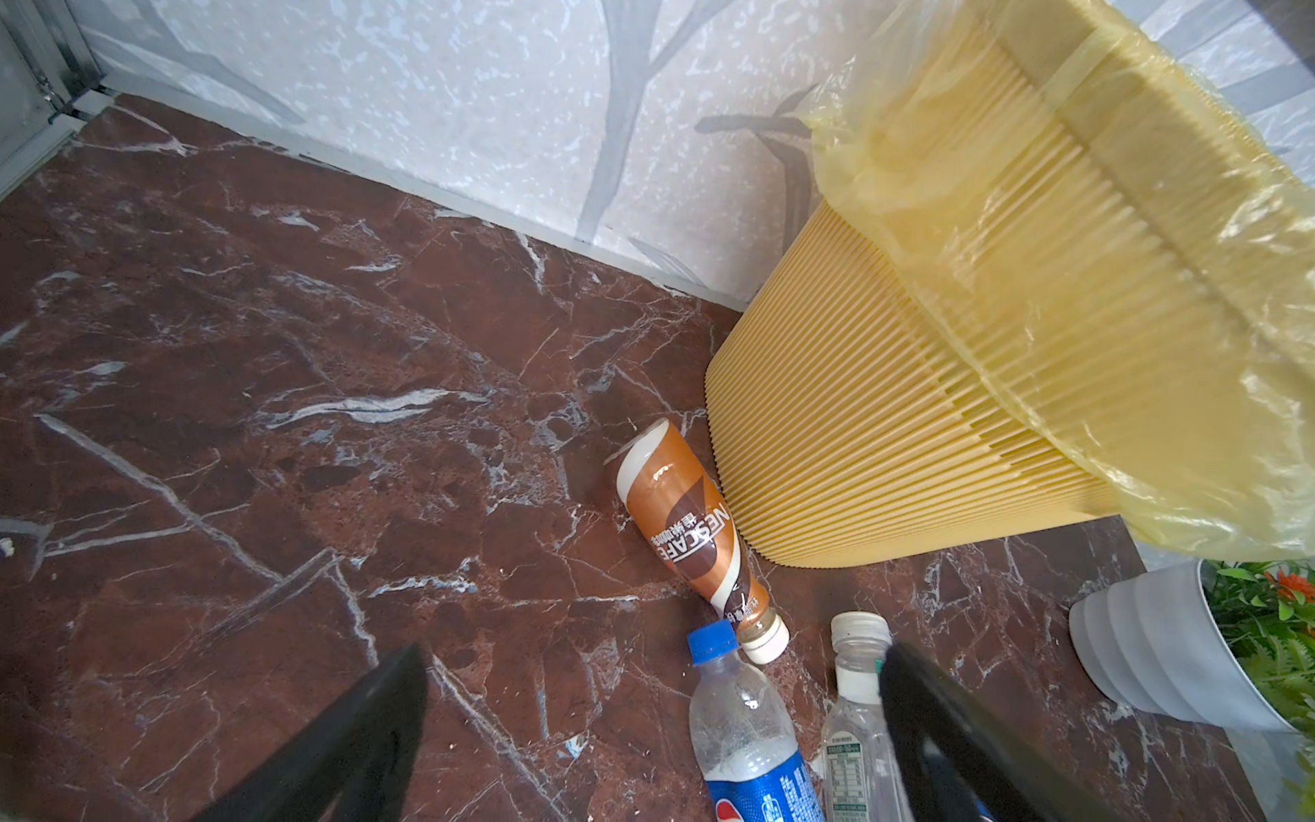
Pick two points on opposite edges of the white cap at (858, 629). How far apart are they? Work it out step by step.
Actual size ≈ 4.0 cm
Opposite edges: (831, 632), (888, 626)
Size in the image = √((888 − 831)² + (632 − 626)²) = 57 px
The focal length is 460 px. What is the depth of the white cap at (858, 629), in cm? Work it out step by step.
Depth = focal length × actual size ÷ size in the image = 460 × 4.0 ÷ 57 = 32.3 cm
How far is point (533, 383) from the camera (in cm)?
35.4
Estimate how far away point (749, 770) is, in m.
0.25
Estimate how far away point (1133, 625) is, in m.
0.42
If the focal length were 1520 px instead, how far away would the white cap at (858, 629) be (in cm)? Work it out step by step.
Depth = focal length × actual size ÷ size in the image = 1520 × 4.0 ÷ 57 = 106.7 cm
